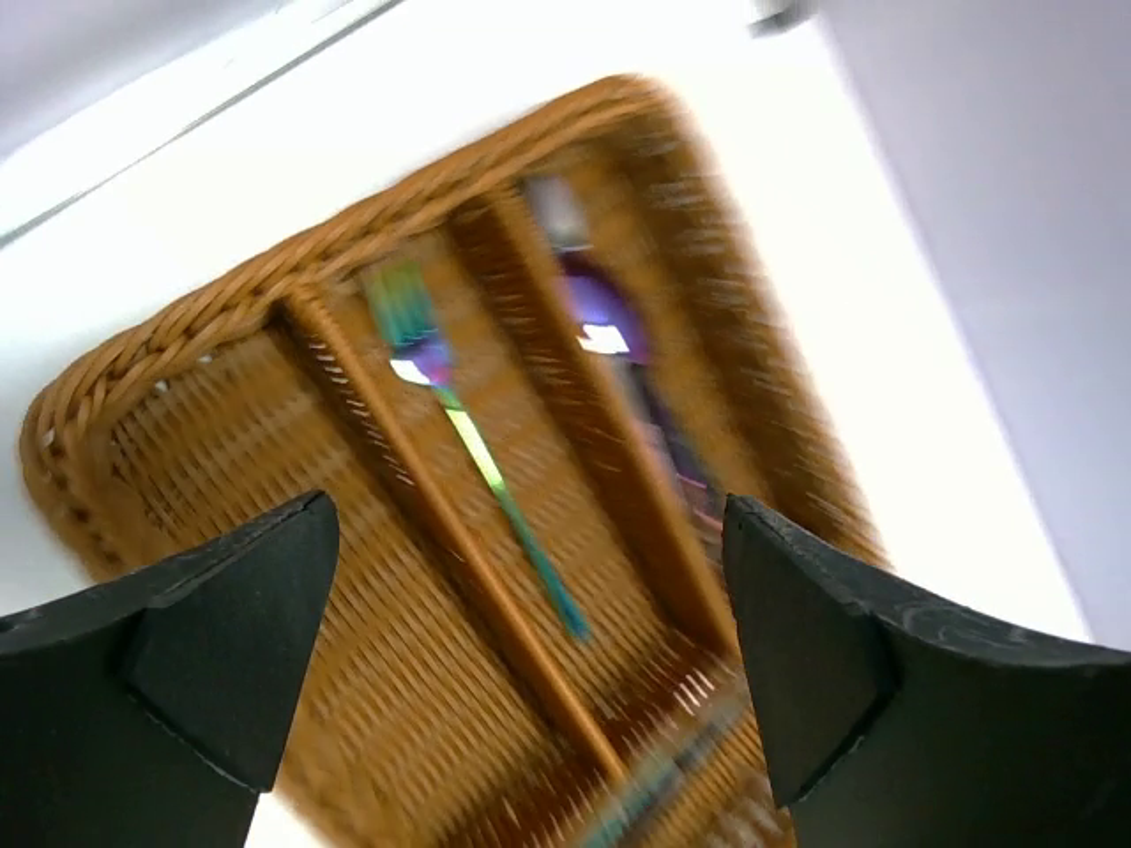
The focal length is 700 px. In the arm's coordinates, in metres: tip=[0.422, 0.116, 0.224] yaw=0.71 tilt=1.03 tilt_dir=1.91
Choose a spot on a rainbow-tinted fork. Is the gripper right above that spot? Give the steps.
Rainbow-tinted fork: pixel (478, 449)
Spot straight below the gripper: (328, 483)
Offset right in the picture ≈ 0.068 m
Offset up in the picture ≈ 0.015 m
Picture right, in the arm's axes = (cos(yaw), sin(yaw)) = (cos(0.71), sin(0.71)) = (0.758, 0.652)
Picture up, in the arm's axes = (-sin(yaw), cos(yaw)) = (-0.652, 0.758)
Move = offset right × picture right + offset up × picture up = 0.068 × (0.758, 0.652) + 0.015 × (-0.652, 0.758) = (0.042, 0.056) m
Goal = tip + move = (0.422, 0.116) + (0.042, 0.056) = (0.464, 0.172) m
Length of the move = √(0.042² + 0.056²) = 0.070 m
Lined up (within 0.02 m)? 0.070 ≥ 0.02, so no
